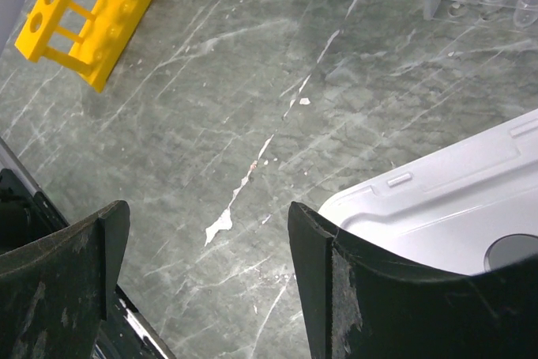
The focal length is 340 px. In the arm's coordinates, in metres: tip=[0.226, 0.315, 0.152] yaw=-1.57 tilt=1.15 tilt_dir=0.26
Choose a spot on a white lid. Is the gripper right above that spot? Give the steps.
White lid: at (462, 198)
Going straight down, the gripper lands at: (306, 223)
Gap right in the picture ≈ 0.103 m
Gap up in the picture ≈ 0.012 m
Picture right, in the arm's axes = (cos(yaw), sin(yaw)) = (cos(-1.57), sin(-1.57)) = (0.001, -1.000)
Picture up, in the arm's axes = (-sin(yaw), cos(yaw)) = (1.000, 0.001)
Move = gap right × picture right + gap up × picture up = 0.103 × (0.001, -1.000) + 0.012 × (1.000, 0.001) = (0.012, -0.103) m
Goal = tip + move = (0.226, 0.315) + (0.012, -0.103) = (0.238, 0.212) m
Length of the move = √(0.012² + (-0.103)²) = 0.104 m
Lined up (within 0.02 m)? 0.104 ≥ 0.02, so no
